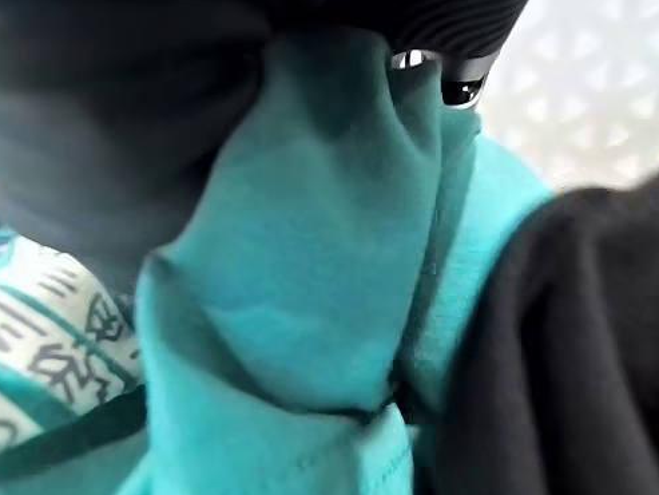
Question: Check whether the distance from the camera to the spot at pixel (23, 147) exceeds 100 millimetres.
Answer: no

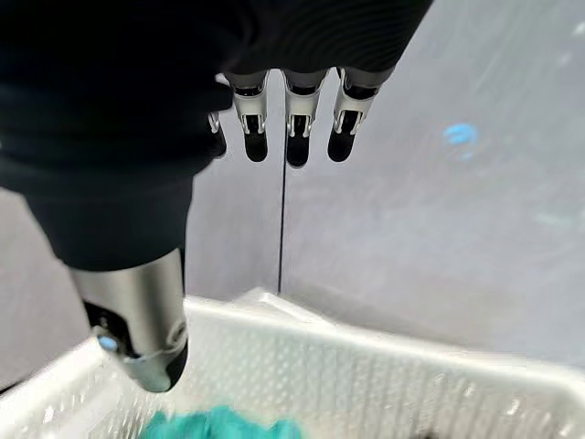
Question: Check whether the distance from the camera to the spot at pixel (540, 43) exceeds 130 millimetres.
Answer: yes

